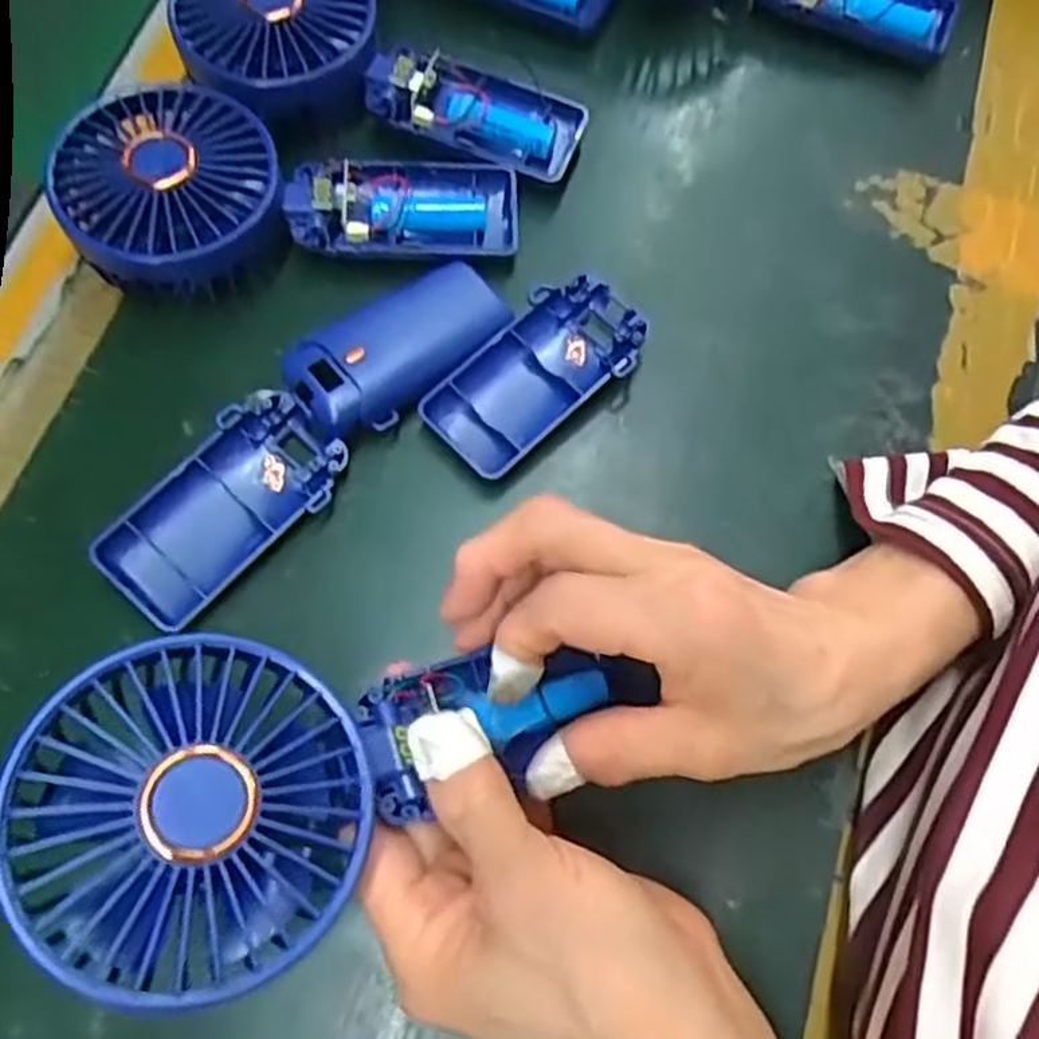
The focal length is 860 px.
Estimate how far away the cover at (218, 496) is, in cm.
32.5
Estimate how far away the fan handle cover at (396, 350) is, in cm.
34.4
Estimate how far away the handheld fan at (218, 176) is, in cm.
36.2
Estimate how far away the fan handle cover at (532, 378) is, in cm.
34.7
